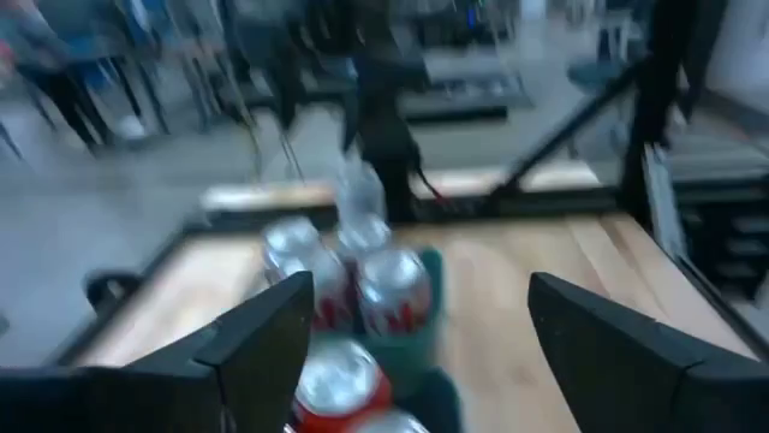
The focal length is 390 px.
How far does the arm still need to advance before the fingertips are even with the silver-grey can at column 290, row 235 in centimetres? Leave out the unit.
28
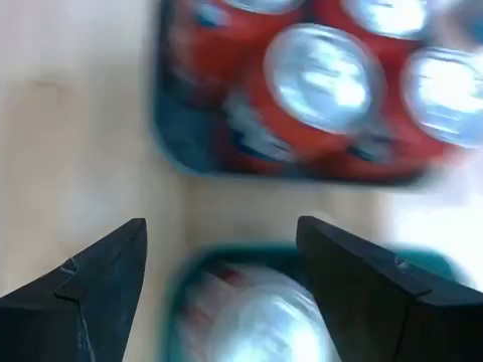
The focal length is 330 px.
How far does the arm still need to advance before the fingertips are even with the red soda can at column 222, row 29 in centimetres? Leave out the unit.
7
